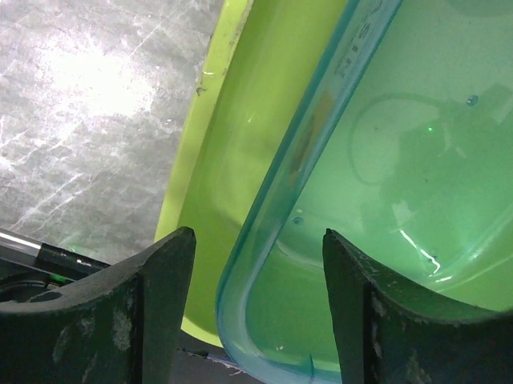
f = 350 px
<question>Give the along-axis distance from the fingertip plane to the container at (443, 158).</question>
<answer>Roughly 9.3 cm</answer>
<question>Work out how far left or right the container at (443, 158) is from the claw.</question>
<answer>12.6 cm right</answer>
